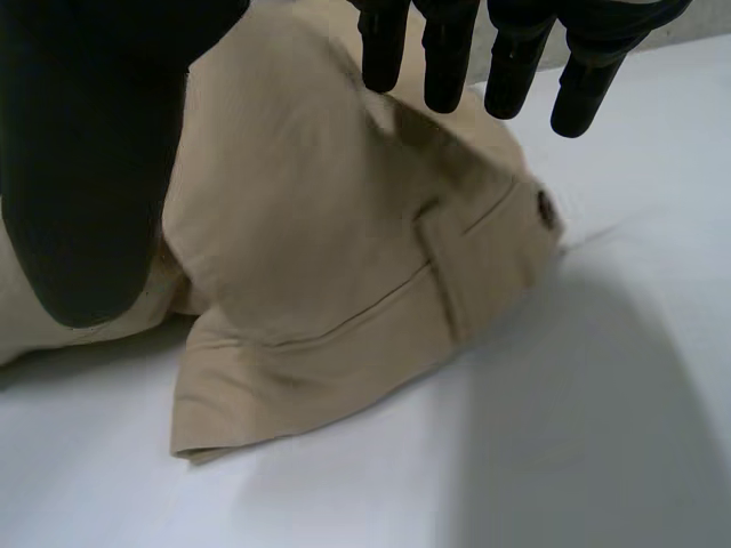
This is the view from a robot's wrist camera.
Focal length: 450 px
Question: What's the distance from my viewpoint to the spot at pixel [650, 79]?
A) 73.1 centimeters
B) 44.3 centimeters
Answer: B

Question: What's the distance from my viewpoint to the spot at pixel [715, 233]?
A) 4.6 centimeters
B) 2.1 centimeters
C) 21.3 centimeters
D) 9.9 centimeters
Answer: C

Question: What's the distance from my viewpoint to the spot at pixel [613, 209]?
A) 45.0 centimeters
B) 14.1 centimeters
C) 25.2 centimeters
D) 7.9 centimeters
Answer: C

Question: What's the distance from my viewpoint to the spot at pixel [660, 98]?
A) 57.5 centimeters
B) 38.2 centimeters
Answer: B

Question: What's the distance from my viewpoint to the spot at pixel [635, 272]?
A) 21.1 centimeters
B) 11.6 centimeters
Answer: A

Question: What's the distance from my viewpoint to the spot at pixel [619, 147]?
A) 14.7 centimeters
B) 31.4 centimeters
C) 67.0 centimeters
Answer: B

